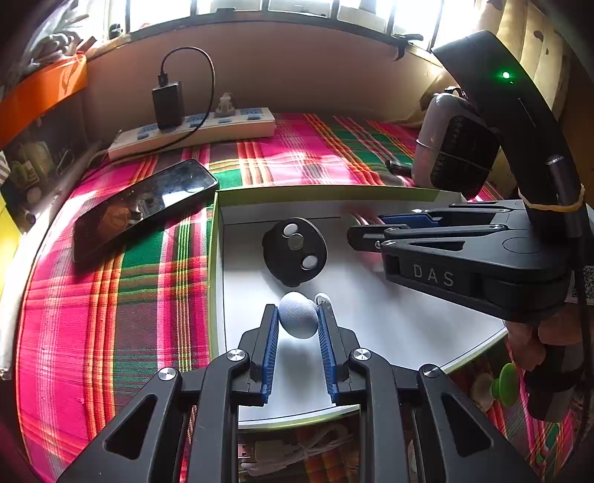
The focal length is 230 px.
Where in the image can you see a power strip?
[213, 128]

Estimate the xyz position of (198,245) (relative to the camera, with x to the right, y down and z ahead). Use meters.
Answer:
(-0.075, -0.005, 0.165)

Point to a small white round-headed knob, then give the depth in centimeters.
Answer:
(298, 314), 10.9 centimeters

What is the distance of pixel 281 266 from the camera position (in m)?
0.146

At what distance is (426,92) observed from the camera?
36.9 cm

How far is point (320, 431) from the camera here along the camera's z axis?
3.68 inches

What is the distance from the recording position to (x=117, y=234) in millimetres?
150

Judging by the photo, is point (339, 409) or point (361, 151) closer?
point (339, 409)

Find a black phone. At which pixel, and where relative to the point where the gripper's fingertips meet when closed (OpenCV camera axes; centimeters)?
(145, 204), offset (-13.9, -7.8, 4.3)

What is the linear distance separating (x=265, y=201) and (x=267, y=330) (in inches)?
4.03

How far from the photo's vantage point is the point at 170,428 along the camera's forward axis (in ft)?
0.142

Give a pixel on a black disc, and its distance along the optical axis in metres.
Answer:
(295, 251), 0.147 metres

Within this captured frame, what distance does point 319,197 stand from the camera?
0.172 m

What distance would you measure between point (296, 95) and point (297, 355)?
46.6 centimetres

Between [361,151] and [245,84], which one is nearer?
[361,151]

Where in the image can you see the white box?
(390, 334)

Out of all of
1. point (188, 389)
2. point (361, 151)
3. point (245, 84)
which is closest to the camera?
point (188, 389)

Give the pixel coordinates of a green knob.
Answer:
(505, 385)

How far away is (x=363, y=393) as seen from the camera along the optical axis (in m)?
0.063

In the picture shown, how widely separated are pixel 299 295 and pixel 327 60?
18.63 inches

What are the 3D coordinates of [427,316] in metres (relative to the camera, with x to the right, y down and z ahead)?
(0.097, 0.048, 0.146)

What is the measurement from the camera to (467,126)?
6.68 inches

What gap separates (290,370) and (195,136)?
298 millimetres
